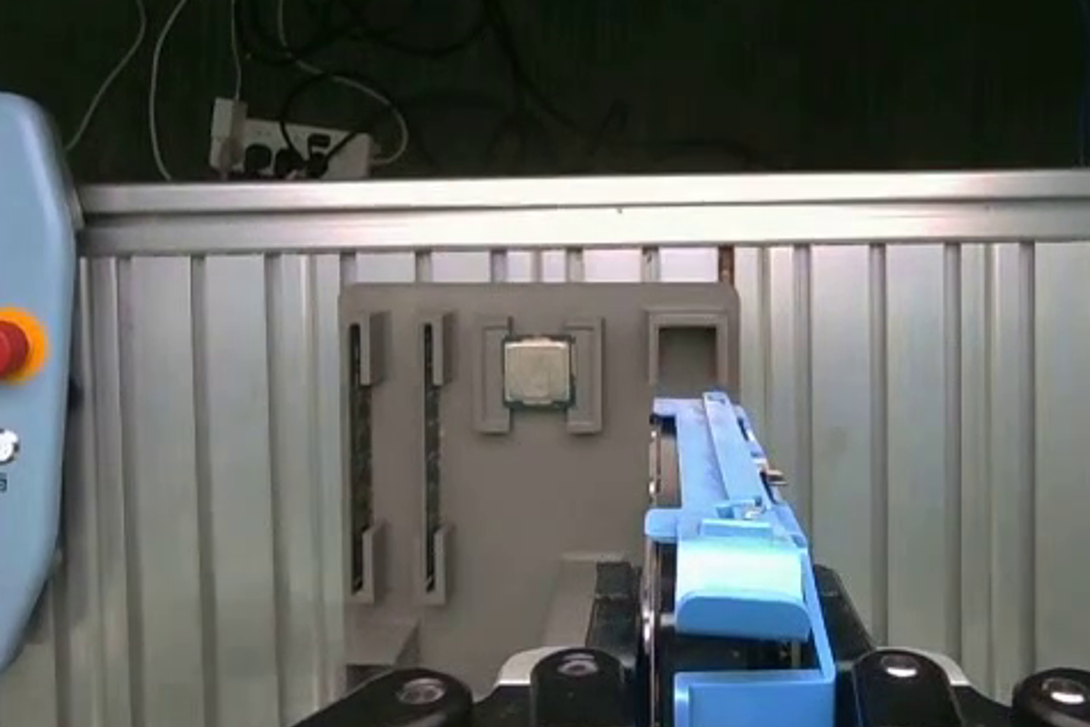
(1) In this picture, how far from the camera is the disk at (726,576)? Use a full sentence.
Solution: Measured from the camera, the disk at (726,576) is 12.3 cm away.
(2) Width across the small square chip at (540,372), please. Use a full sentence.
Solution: The small square chip at (540,372) is roughly 3.3 cm across.
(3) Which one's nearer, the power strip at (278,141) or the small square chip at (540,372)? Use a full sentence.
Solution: Between the power strip at (278,141) and the small square chip at (540,372), the one closer to the camera is the small square chip.
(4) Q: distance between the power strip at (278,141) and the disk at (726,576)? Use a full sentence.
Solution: The distance of the power strip at (278,141) from the disk at (726,576) is about 129.1 cm.
